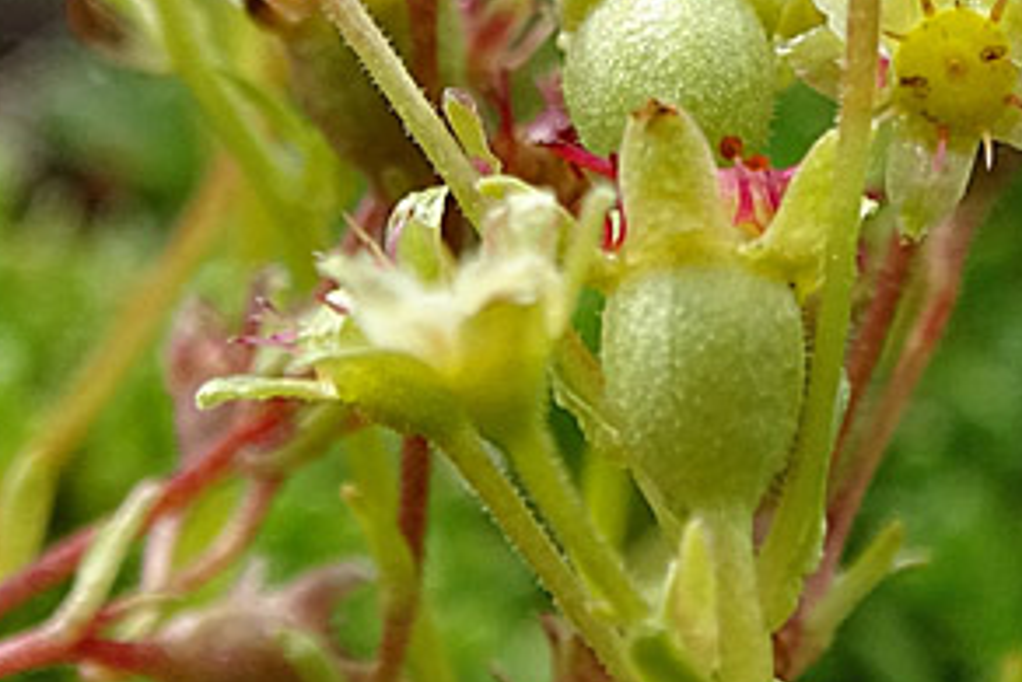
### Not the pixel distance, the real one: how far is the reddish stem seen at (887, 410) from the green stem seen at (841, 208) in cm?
1.6 centimetres.

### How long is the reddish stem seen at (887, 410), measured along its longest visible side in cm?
1.1 centimetres.

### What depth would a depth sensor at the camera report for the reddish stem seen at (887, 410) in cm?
7.9 centimetres.

